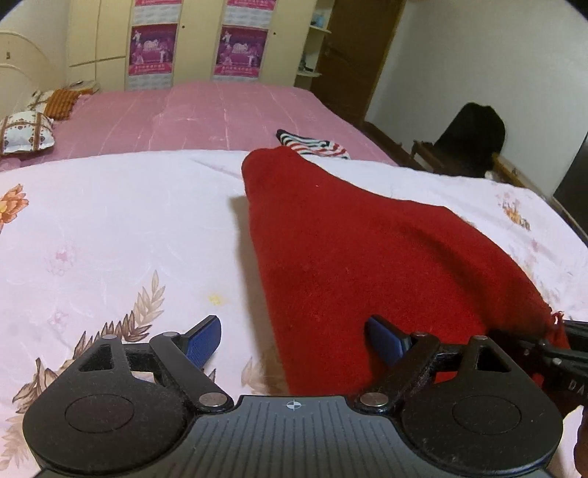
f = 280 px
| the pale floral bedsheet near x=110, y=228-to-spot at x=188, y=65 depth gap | 1.52 m. |
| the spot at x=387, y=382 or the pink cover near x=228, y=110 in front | The spot at x=387, y=382. |
